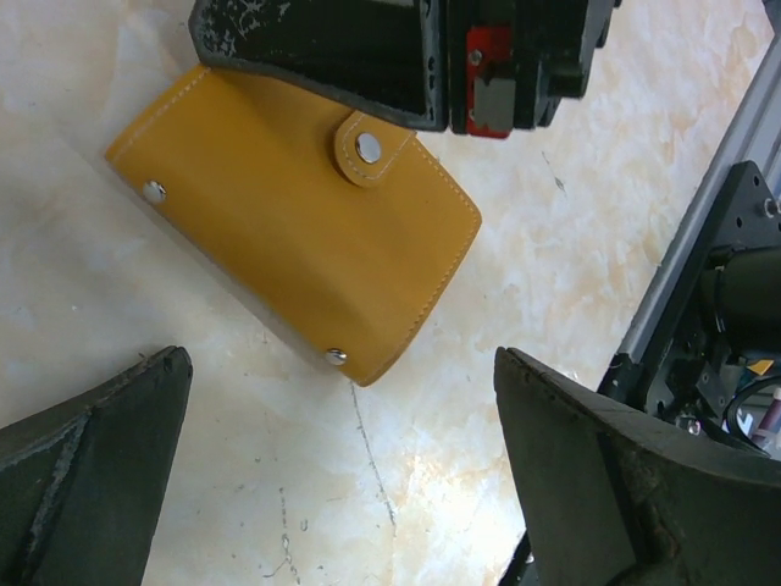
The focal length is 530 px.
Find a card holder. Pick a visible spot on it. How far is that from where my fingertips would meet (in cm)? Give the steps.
Where the fingertips would meet: at (339, 361), depth: about 14.9 cm
Card holder: at (306, 192), depth: about 15.9 cm
Ahead = object depth - fingertip depth = 15.9 - 14.9 = 1.0 cm
Right of the fingertips: about -1.0 cm
Down from the fingertips: about -5.0 cm
Straight-line distance = sqrt(ahead^2 + right^2 + down^2) = sqrt(1.0^2 + (-1.0)^2 + (-5.0)^2) = 5.2 cm
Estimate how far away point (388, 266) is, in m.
0.172
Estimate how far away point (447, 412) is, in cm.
20.6
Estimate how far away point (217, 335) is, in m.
0.161
